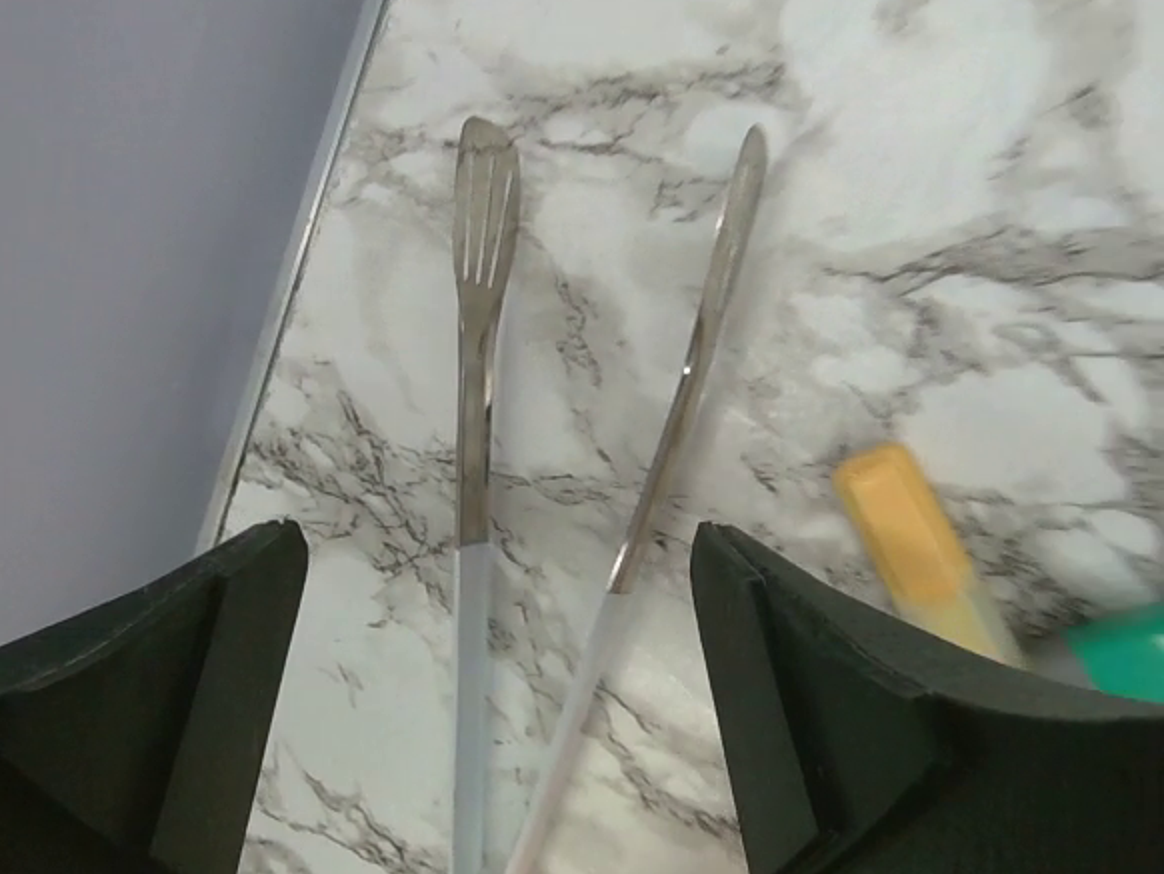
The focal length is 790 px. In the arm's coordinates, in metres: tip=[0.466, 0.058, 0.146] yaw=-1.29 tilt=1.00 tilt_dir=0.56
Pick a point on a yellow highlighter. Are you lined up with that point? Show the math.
Yellow highlighter: pixel (909, 535)
Going straight down, the gripper lands at: (661, 520)
Offset right in the image ~ 0.076 m
Offset up in the image ~ -0.002 m
Image right, in the arm's axes = (cos(yaw), sin(yaw)) = (cos(-1.29), sin(-1.29)) = (0.277, -0.961)
Image up, in the arm's axes = (-sin(yaw), cos(yaw)) = (0.961, 0.277)
Move = offset right * image right + offset up * image up = 0.076 * (0.277, -0.961) + (-0.002) * (0.961, 0.277) = (0.019, -0.074) m
Target = tip + move = (0.466, 0.058) + (0.019, -0.074) = (0.485, -0.016) m
Length of the move = sqrt(0.019**2 + (-0.074)**2) = 0.076 m
Lined up (within 0.02 m)? 0.076 >= 0.02, so no
